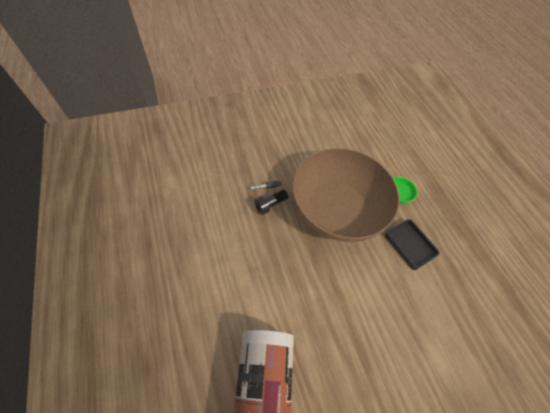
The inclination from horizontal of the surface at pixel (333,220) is 0°.
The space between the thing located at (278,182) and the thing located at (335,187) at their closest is 0.036 m.
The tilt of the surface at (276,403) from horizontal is 24°.
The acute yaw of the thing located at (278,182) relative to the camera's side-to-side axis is 14°.
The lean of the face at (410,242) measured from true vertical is 90°.
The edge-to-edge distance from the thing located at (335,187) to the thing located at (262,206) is 0.015 m.
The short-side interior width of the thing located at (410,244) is 0.051 m.
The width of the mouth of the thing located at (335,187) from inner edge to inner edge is 0.171 m.
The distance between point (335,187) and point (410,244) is 0.163 m.
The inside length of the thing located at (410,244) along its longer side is 0.071 m.
